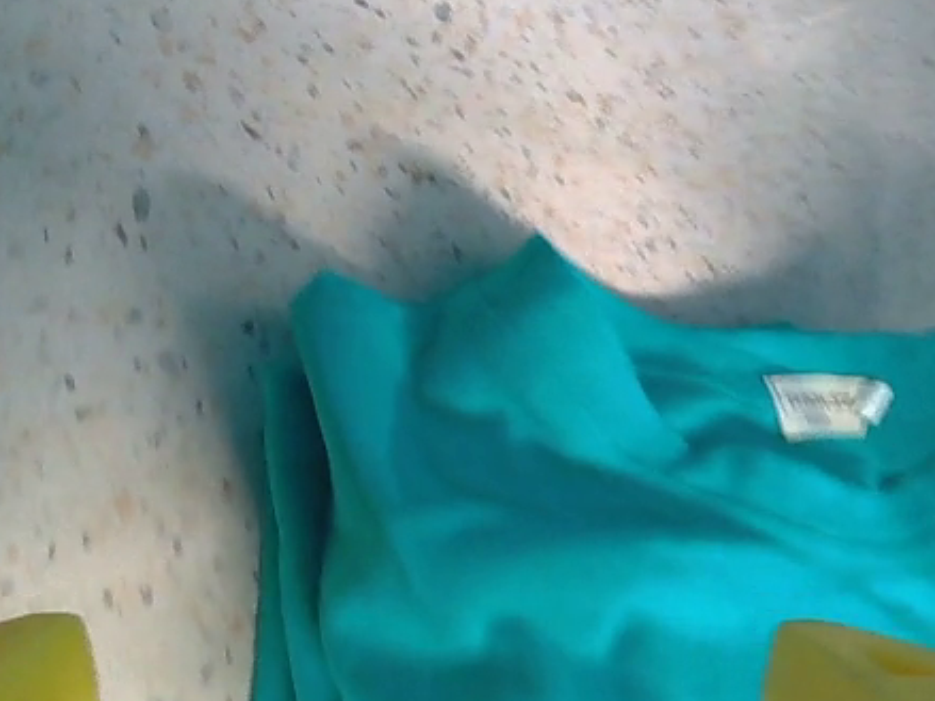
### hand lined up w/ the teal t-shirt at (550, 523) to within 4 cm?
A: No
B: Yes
B

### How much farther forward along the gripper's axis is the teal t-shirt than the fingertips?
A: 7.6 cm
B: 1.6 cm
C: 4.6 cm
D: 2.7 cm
C

